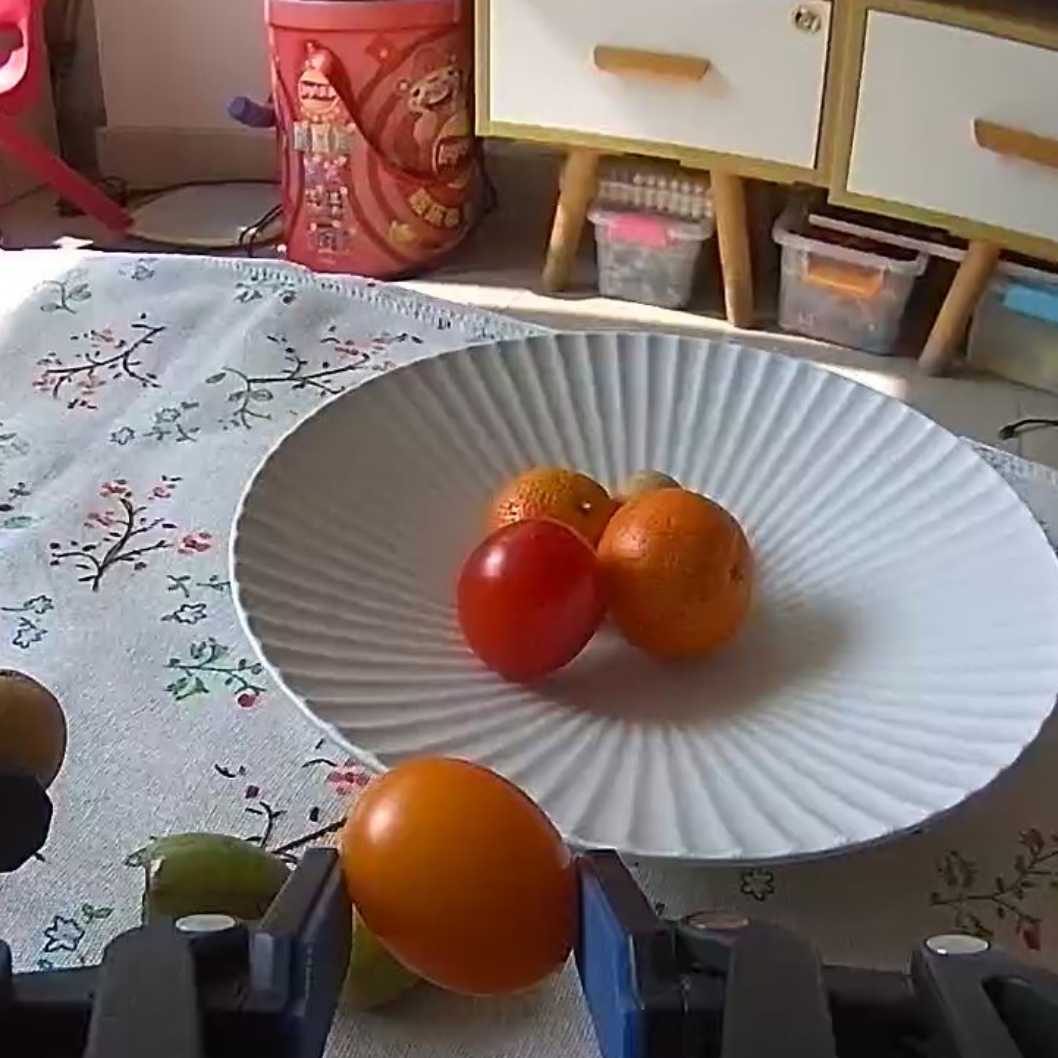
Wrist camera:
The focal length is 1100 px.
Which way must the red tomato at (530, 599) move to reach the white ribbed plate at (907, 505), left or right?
right
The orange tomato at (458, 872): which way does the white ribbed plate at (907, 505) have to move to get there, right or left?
left
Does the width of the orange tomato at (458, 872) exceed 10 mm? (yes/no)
yes
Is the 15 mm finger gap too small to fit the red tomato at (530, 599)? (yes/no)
yes
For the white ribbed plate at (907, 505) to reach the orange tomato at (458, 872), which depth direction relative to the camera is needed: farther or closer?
closer
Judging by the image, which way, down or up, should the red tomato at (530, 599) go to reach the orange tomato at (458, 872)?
down
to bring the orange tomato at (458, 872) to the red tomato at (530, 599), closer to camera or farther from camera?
farther
